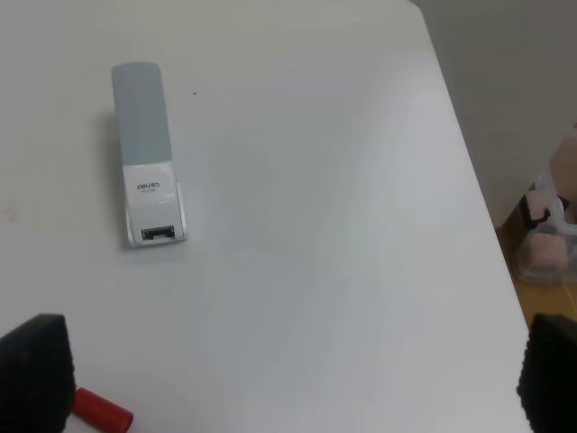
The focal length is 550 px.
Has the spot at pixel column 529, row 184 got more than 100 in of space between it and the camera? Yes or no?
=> No
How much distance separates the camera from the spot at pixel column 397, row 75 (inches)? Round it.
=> The distance from the camera to the spot at pixel column 397, row 75 is 23 in.
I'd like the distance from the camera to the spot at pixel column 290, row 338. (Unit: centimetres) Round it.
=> The spot at pixel column 290, row 338 has a depth from the camera of 39 cm.
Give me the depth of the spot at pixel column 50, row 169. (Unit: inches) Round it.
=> Seen from the camera, the spot at pixel column 50, row 169 lies at a depth of 18 in.
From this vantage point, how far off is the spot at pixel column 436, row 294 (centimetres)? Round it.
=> The camera is separated from the spot at pixel column 436, row 294 by 42 cm.
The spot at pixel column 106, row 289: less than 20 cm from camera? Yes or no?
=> No
